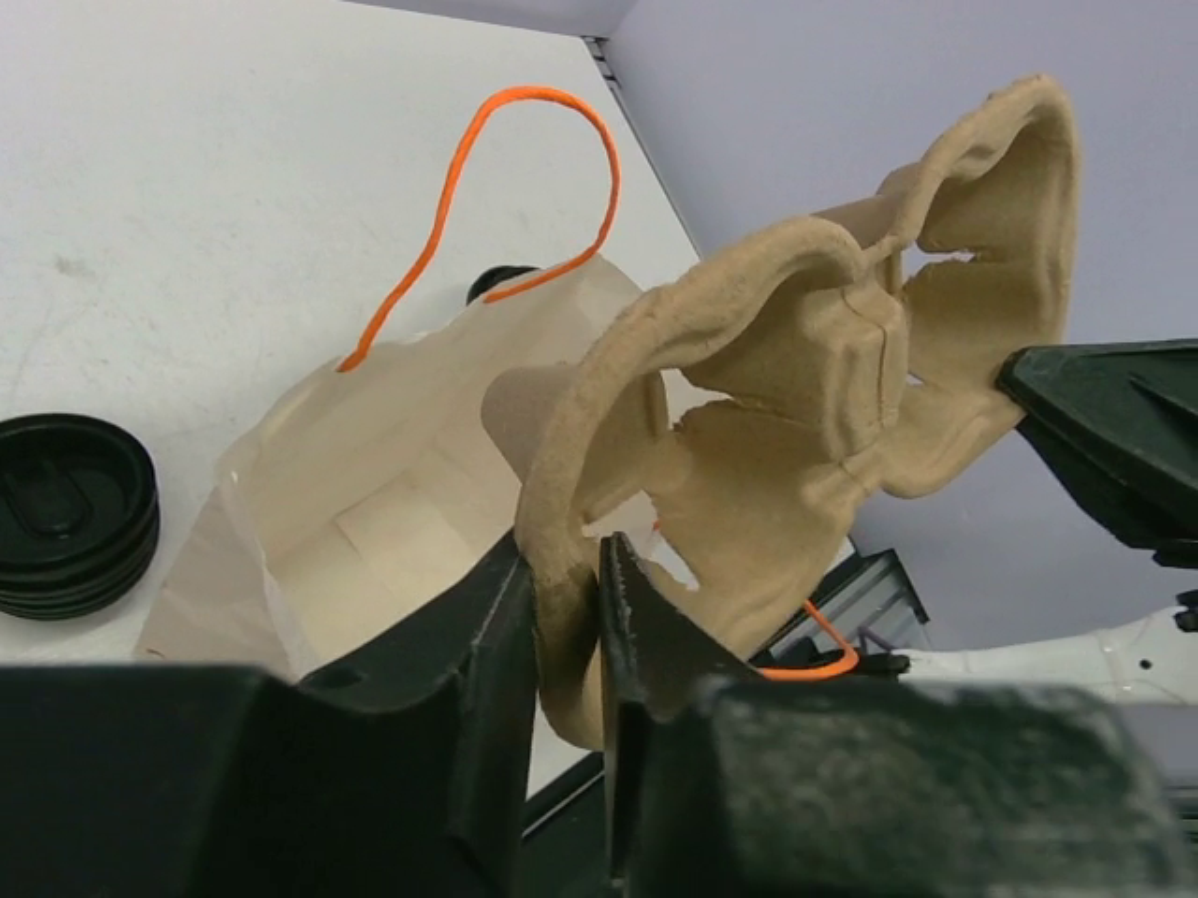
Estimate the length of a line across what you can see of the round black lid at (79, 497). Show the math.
Real span ≈ 10.2 cm
Endpoints: (79, 416), (79, 614)
Span in the image = 614 - 416 = 198 px
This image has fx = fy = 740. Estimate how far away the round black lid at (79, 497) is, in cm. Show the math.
Depth = focal length * real span / span in the image = 740 * 10.2 / 198 = 38.1 cm
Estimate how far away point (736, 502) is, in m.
0.197
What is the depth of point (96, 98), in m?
0.511
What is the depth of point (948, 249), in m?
0.228
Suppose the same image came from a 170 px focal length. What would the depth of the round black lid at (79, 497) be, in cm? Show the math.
Depth = focal length * real span / span in the image = 170 * 10.2 / 198 = 8.8 cm
